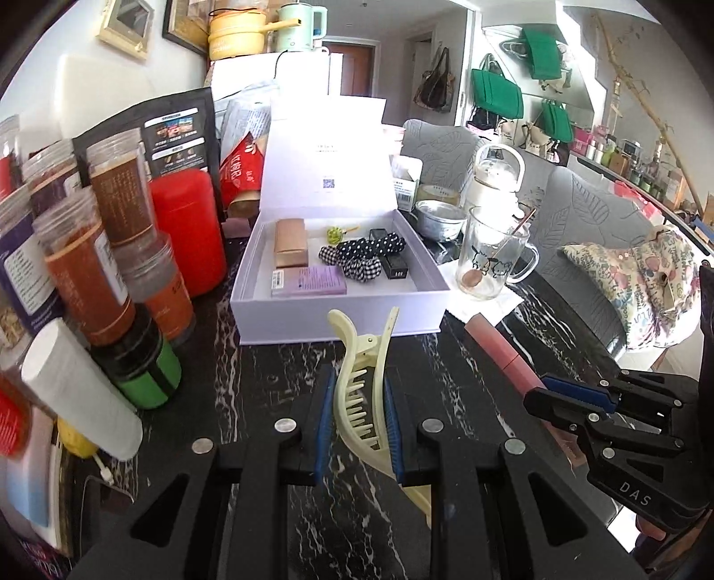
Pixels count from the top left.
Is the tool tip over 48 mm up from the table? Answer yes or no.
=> yes
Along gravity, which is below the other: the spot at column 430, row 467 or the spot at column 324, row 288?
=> The spot at column 324, row 288 is lower.
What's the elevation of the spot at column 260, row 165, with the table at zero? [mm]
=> It's 112 mm up.
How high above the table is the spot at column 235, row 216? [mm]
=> Its height is 39 mm.
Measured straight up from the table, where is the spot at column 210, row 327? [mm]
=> Its height is 0 mm.
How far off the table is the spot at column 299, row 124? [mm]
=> Its height is 178 mm.
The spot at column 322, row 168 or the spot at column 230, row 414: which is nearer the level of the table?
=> The spot at column 230, row 414 is lower.
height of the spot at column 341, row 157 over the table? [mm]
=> It's 121 mm up.
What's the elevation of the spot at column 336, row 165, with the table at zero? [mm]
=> It's 109 mm up.
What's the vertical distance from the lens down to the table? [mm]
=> It's 222 mm up.
